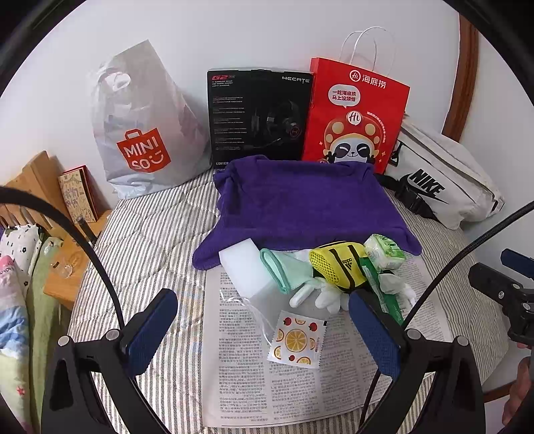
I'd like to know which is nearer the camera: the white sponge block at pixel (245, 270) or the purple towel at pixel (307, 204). The white sponge block
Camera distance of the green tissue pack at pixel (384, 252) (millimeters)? 267 millimeters
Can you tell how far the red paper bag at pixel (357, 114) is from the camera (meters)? 0.358 meters
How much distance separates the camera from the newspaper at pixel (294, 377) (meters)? 0.189 meters
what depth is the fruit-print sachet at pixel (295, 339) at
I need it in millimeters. 222 millimeters
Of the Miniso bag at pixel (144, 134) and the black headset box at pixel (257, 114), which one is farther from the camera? The black headset box
